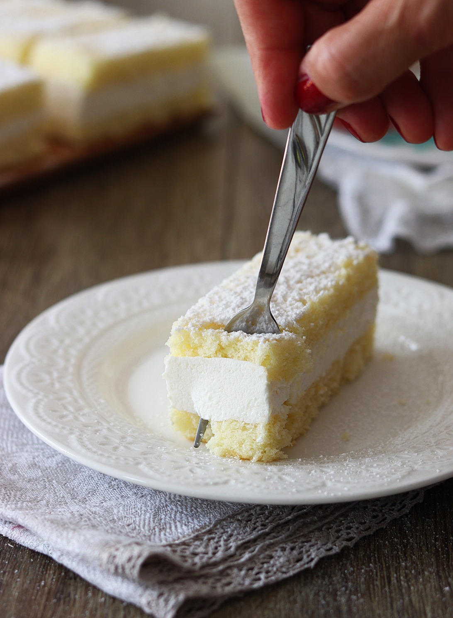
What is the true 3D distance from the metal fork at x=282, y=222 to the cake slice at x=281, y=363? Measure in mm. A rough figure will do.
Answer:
Around 48 millimetres.
